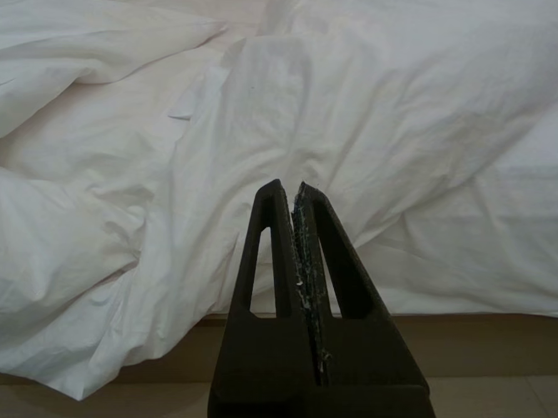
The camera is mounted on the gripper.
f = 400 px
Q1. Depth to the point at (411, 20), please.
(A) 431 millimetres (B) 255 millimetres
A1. (A) 431 millimetres

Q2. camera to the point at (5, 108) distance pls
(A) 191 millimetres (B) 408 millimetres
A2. (B) 408 millimetres

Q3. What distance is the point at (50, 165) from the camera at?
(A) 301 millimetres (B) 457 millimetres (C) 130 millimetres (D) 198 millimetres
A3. (B) 457 millimetres

